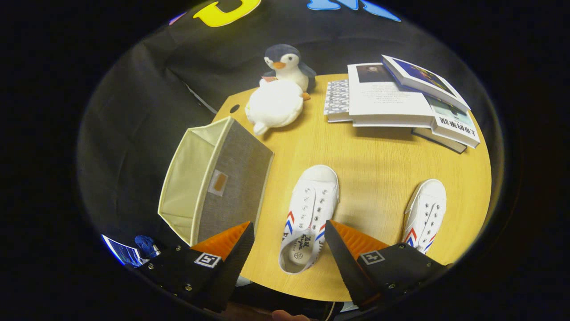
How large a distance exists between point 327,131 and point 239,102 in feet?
1.671

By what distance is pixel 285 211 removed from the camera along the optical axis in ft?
0.965

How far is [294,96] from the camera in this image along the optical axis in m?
0.322

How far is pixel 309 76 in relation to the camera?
1.092 feet

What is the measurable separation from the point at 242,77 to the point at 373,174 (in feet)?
2.495

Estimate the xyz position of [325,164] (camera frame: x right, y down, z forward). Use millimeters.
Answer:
(76, -5, 300)

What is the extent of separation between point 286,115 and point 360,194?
259 mm

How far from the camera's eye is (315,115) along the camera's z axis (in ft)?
1.224

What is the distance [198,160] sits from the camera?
349 mm

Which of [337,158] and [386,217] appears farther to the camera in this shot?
[337,158]

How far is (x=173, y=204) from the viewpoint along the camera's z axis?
271 millimetres

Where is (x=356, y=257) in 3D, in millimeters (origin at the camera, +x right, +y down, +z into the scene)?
(43, 67, 68)

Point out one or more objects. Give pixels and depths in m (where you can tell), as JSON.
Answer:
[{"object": "grey fabric storage box", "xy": [222, 179], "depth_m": 0.225}, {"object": "wooden table", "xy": [369, 165], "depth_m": 0.255}, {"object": "white plush toy", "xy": [273, 105], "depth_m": 0.324}, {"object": "white canvas shoe", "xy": [308, 210]}, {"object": "penguin plush", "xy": [285, 62], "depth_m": 0.286}]

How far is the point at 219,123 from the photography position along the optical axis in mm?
249

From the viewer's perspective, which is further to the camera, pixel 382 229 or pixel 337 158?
pixel 337 158

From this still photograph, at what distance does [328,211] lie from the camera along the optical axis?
0.216 m

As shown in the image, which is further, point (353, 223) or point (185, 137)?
point (185, 137)

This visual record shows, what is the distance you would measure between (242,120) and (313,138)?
0.329 metres
